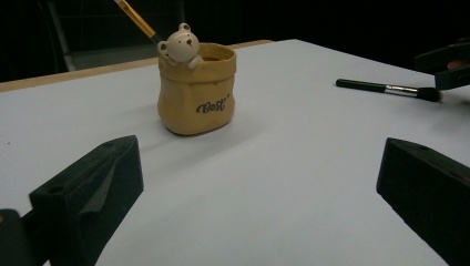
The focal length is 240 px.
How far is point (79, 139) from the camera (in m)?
0.238
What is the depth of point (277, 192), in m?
0.196
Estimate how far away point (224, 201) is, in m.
0.185
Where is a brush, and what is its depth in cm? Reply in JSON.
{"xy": [426, 93], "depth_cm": 36.2}
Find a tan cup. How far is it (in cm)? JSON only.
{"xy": [196, 100], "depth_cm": 23.0}
